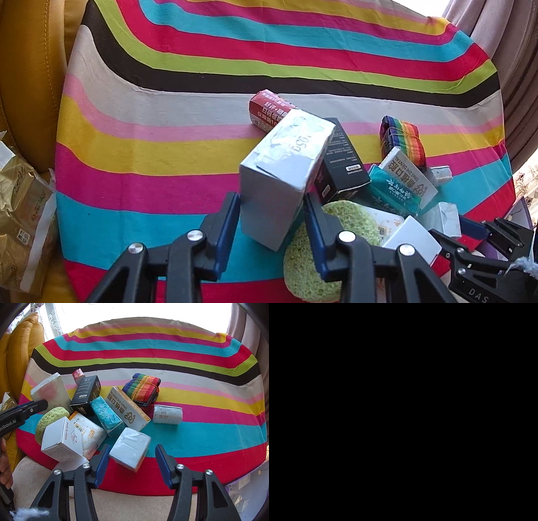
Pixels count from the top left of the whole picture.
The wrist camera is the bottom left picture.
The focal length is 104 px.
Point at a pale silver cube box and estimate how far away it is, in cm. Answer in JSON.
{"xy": [131, 450], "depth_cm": 11.4}
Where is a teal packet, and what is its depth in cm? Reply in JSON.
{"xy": [107, 415], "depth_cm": 14.8}
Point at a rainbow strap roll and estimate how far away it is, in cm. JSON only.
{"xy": [143, 388], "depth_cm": 17.2}
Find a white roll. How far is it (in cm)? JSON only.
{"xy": [168, 414], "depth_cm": 14.9}
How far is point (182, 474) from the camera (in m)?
0.07
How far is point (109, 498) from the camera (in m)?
0.11
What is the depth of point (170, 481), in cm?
6.6
